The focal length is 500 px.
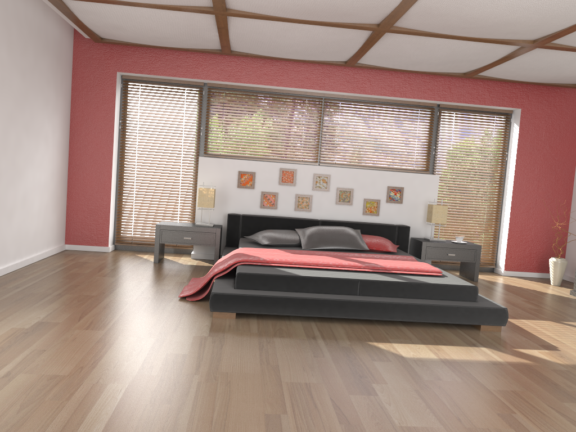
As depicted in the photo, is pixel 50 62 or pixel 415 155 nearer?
pixel 50 62

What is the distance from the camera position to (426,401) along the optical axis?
2390 mm

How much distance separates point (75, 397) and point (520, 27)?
396 cm

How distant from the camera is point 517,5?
3448 mm

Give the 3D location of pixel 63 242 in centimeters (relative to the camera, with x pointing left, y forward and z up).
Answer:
(261, 580, -30)

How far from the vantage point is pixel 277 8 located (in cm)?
393

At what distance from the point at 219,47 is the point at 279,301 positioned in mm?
3170

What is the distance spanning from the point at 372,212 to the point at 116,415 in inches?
175

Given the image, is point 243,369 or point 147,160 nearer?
point 243,369

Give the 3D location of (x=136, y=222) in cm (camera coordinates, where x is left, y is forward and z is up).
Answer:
(185, 608, -8)

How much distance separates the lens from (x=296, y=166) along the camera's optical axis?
5915 millimetres

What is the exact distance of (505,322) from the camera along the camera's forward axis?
145 inches

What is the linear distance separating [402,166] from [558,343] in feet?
10.5

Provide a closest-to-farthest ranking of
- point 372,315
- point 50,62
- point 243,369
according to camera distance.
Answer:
point 243,369 → point 372,315 → point 50,62

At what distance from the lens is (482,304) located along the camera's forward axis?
374cm

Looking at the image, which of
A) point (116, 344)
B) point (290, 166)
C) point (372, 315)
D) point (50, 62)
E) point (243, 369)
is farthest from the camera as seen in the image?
point (290, 166)

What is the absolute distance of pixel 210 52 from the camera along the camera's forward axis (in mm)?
5561

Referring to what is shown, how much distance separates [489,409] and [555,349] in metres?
1.34

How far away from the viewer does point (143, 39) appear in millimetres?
5099

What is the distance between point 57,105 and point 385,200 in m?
3.85

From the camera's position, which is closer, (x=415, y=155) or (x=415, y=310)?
(x=415, y=310)

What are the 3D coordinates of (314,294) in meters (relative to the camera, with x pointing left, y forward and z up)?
(-0.20, 3.66, -0.58)

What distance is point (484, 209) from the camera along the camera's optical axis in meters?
6.45
